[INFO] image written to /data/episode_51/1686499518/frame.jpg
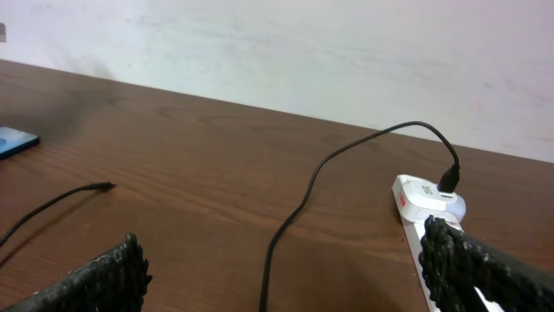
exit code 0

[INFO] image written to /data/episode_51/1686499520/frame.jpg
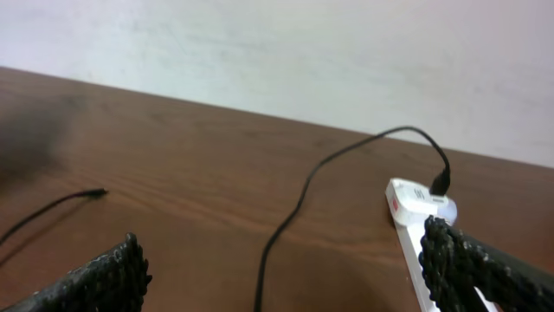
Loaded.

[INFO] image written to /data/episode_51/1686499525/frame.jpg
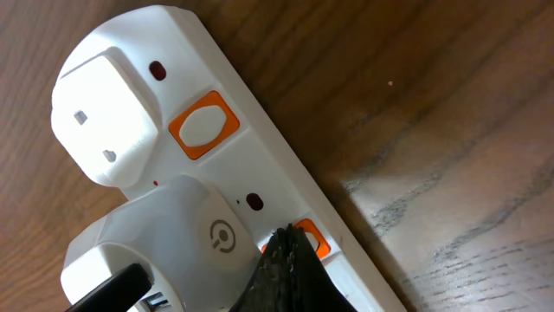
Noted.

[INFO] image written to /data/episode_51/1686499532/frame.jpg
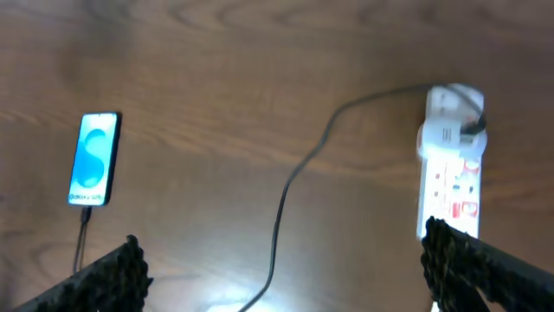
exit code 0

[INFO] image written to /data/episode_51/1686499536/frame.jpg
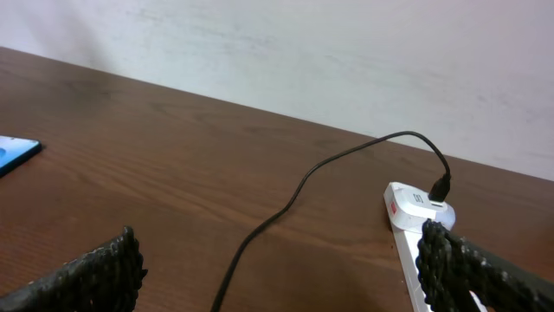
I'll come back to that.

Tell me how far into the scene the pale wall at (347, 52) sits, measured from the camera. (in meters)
0.542 m
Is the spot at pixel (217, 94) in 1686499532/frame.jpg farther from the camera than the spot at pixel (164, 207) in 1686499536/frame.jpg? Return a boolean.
true
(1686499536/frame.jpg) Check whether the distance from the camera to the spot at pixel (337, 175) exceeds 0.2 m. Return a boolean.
true
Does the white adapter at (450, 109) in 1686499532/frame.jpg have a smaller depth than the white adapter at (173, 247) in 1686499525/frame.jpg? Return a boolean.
false
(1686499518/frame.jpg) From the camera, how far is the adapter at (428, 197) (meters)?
0.315 m
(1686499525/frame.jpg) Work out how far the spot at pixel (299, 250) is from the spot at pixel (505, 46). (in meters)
0.084 m
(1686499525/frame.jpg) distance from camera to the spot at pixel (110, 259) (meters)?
0.078 m
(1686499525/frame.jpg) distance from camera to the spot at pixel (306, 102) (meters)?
0.105 m
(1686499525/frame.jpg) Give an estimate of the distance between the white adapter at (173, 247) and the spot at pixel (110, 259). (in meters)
0.021 m
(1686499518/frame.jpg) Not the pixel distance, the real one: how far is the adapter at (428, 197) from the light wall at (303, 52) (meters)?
0.360 m
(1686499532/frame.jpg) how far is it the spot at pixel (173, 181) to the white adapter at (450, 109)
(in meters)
0.409 m
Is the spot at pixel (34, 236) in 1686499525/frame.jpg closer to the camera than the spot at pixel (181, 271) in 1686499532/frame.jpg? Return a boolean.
true
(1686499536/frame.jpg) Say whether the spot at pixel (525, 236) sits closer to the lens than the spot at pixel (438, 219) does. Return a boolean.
false
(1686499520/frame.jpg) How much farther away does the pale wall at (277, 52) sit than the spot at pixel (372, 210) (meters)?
0.166 m
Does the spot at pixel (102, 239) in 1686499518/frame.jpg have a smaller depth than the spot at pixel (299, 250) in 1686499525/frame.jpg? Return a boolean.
false
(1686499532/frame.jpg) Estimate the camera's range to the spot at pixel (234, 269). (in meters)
0.399 m
